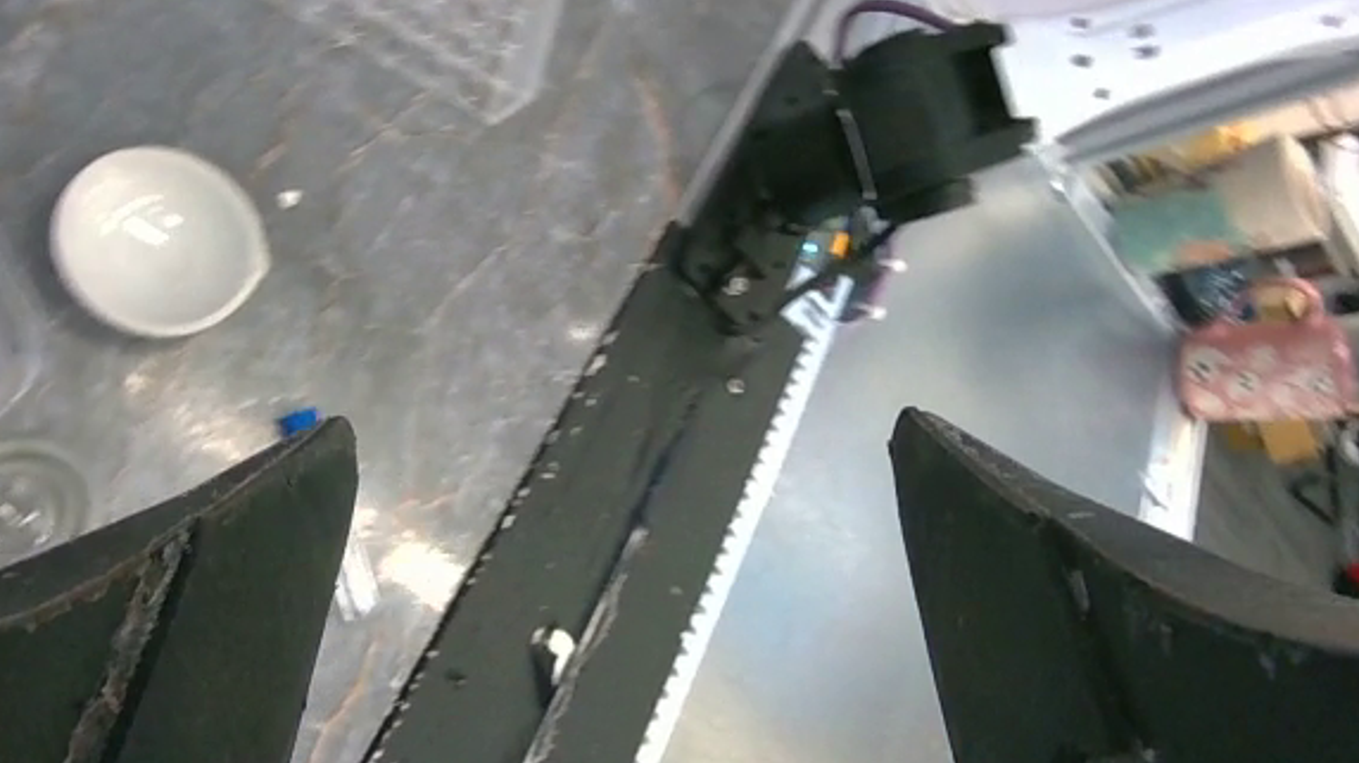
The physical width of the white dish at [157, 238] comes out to 7 cm.
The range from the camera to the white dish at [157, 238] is 32 cm.
